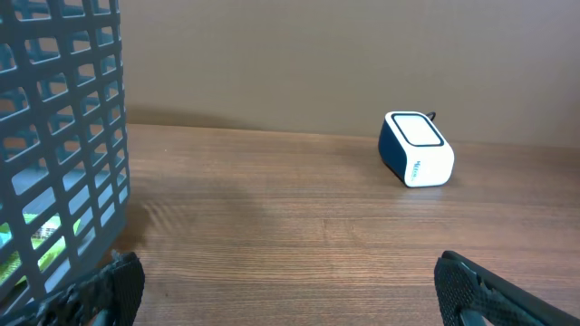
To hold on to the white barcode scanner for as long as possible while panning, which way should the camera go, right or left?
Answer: right
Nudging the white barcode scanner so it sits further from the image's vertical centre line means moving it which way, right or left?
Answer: right
